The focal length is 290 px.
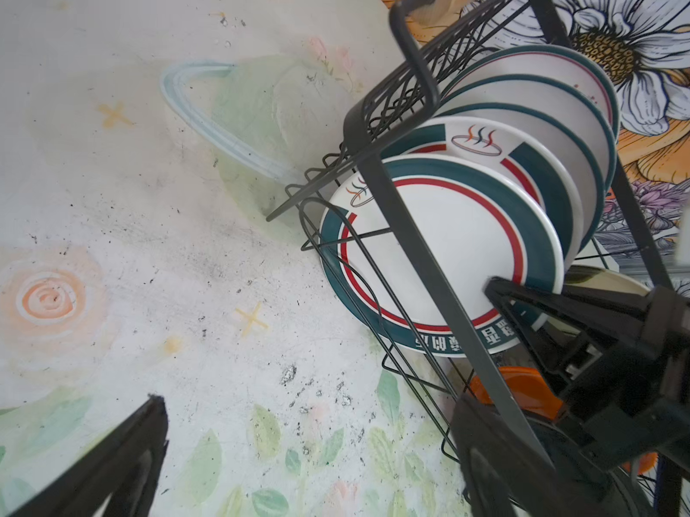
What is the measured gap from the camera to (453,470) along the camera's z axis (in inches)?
14.60

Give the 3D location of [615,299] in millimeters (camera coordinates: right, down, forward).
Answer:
(164, 23, 201)

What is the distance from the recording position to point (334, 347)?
29.3 cm

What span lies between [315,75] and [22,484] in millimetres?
392

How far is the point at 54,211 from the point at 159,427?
0.187m

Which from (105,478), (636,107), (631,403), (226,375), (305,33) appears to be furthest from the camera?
(636,107)

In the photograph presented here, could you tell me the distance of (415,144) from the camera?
0.240 m

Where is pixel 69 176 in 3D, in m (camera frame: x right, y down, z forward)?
(-0.195, -0.054, 0.182)

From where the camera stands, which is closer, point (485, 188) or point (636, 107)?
point (485, 188)

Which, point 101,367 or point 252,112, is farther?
point 252,112

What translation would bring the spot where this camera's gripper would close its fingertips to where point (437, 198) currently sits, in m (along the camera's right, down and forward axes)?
(0.077, -0.089, 0.123)

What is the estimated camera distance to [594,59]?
41.3 cm

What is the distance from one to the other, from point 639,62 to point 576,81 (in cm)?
19.9

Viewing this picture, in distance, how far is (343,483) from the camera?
0.284m

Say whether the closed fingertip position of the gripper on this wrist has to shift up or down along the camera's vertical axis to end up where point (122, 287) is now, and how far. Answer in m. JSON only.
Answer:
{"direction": "up", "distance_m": 0.028}

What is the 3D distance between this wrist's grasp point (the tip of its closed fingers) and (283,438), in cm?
19.2

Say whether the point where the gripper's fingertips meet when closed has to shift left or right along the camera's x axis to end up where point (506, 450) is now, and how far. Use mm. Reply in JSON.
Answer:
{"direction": "right", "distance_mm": 52}

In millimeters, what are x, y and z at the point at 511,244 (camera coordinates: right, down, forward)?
(114, -10, 219)

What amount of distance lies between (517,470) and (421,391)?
300 mm

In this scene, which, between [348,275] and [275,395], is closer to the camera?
[275,395]

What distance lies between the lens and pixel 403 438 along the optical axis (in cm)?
33.3

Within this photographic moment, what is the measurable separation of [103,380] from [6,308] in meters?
0.071

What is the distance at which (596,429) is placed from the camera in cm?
18.2

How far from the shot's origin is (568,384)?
209 mm

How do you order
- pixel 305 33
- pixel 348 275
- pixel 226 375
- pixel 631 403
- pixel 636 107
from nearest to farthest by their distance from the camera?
pixel 631 403 → pixel 226 375 → pixel 348 275 → pixel 305 33 → pixel 636 107

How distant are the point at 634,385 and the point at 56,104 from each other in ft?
1.300

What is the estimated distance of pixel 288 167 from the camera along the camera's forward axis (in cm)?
28.4
